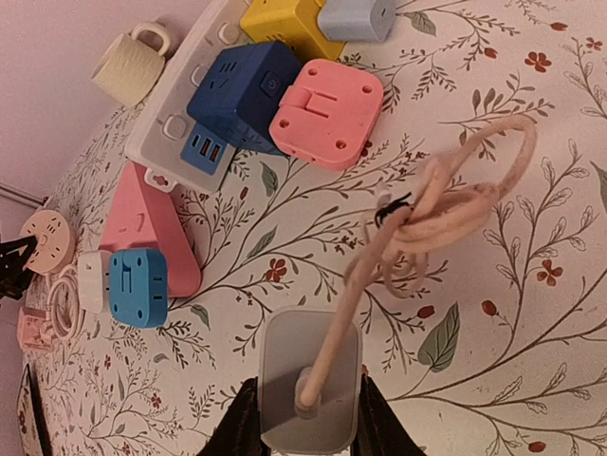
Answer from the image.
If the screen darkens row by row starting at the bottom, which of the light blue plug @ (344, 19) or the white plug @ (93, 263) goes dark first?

The white plug

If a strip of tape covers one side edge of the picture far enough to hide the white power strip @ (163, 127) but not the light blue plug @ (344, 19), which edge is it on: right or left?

Left

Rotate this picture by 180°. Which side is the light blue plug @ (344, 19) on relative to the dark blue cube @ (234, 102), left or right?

Left

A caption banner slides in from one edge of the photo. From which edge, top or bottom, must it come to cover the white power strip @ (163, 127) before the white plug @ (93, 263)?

Top

